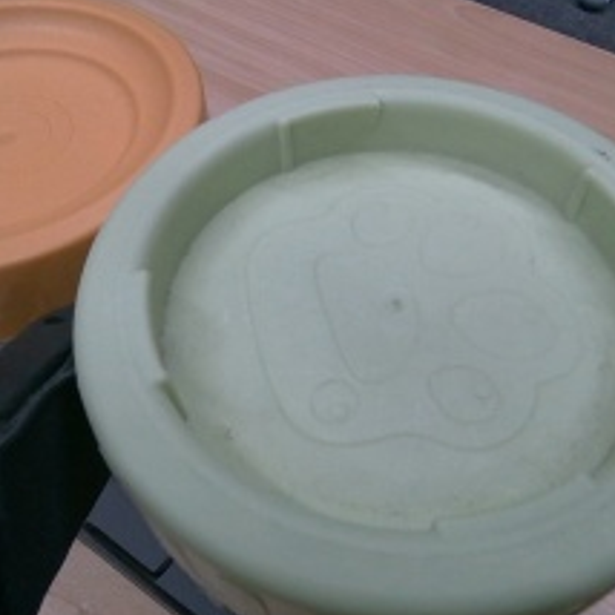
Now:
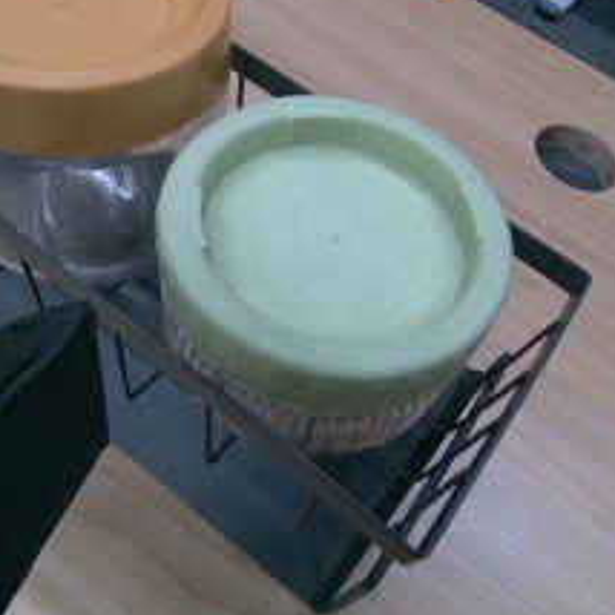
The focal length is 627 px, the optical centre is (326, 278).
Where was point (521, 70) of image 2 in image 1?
[578, 87]
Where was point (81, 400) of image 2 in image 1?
on the gripper
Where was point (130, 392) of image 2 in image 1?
hidden
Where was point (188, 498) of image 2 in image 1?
out of view
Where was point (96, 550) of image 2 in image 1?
out of view
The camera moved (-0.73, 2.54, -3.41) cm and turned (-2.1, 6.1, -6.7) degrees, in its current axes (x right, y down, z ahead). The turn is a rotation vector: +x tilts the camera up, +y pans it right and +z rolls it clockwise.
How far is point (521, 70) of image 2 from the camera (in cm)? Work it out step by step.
In image 1: (578, 87)
Lens distortion: small
With the camera's turn undone = (578, 87) rotated by (2.1, -6.1, 6.7) degrees = (527, 96)
Shift in y = 96 − 70 = 26 px
Pixels from centre = 96 − 278 = -182 px
Depth = (focal length × move down − pixels from centre × move ahead) ÷ shift = (627 × 2.54 − (-182) × (-3.41)) ÷ 26 = (1592.58 − 620.62) ÷ 26 = 971.96 ÷ 26 = 37.4 cm
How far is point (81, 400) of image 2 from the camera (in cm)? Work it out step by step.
In image 1: it moves with the camera, so can't triangulate
Depth ≈ 8.0 cm
